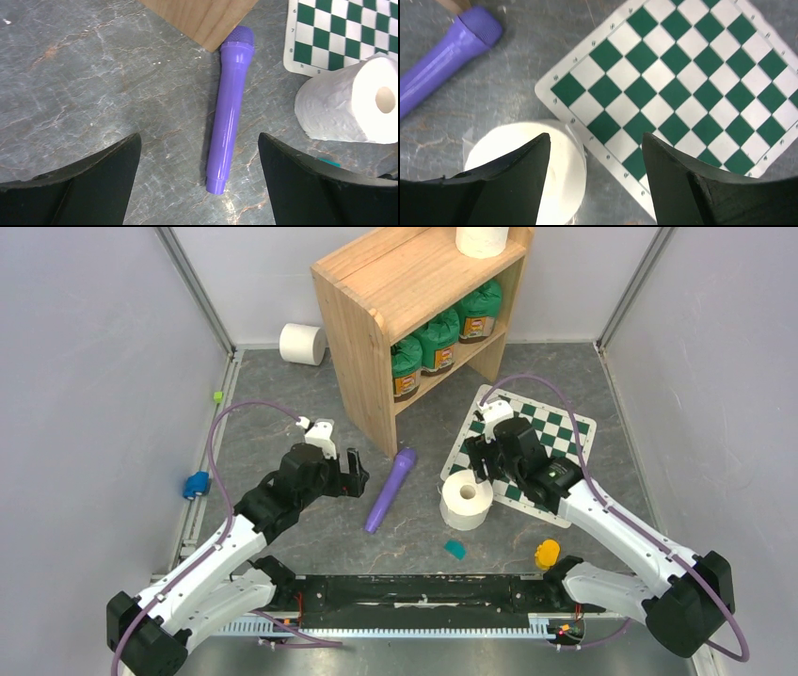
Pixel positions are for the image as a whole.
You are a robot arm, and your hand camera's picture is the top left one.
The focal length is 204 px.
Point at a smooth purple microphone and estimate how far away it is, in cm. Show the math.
Position in the image: (227, 112)
Edges: (208, 191), (242, 26)
Apparent span = √((242 - 208)² + (191 - 26)²) = 168 px
Actual span ≈ 23.2 cm
Distance = focal length · actual span / apparent span = 204 · 23.2 / 168 = 28.2 cm
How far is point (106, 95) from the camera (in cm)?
26.7
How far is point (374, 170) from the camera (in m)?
0.376
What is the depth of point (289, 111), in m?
0.338
